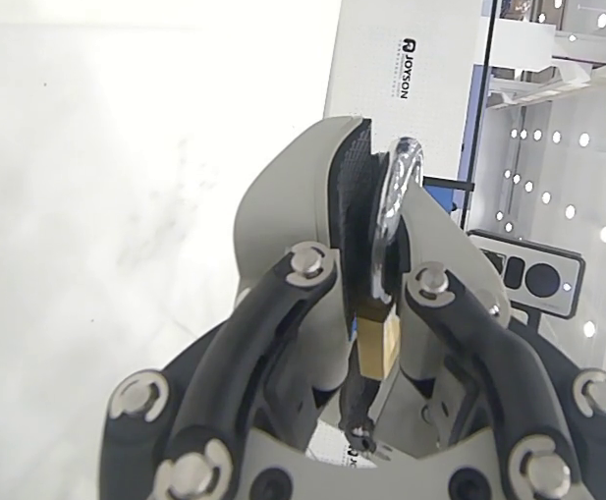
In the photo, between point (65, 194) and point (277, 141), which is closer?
point (65, 194)

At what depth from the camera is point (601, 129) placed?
22.334 ft

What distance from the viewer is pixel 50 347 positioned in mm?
248

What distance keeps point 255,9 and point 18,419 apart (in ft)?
1.012

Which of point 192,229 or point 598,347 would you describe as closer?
point 192,229

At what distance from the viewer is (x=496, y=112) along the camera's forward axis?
7.767 metres

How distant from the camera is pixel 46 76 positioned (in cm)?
19.4

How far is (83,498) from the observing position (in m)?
0.319

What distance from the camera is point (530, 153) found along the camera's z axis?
25.096 feet

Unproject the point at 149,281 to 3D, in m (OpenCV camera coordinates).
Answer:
(-0.096, 0.018, 0.322)

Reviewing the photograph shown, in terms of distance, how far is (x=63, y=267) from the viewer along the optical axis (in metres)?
0.239

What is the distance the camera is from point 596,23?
6408 millimetres

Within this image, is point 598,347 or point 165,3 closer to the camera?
point 165,3

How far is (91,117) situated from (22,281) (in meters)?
0.076

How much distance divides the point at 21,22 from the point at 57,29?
17mm

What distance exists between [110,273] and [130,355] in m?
0.071

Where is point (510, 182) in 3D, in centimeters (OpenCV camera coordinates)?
(370.1, -116.6, 794.9)

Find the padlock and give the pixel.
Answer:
(379, 346)
